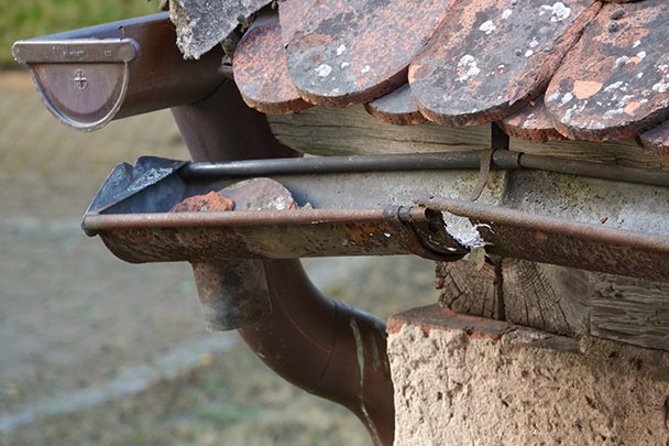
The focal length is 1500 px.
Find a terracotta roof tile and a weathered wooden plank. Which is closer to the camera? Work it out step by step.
Terracotta roof tile: pixel (498, 47), depth ≈ 150.4 cm
Weathered wooden plank: pixel (369, 134), depth ≈ 175.5 cm
Depths: 150.4 < 175.5
Closer: terracotta roof tile
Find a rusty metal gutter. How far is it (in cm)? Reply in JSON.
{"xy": [117, 71], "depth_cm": 167.5}
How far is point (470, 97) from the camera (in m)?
1.48
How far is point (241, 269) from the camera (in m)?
1.86
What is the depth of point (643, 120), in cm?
137.7
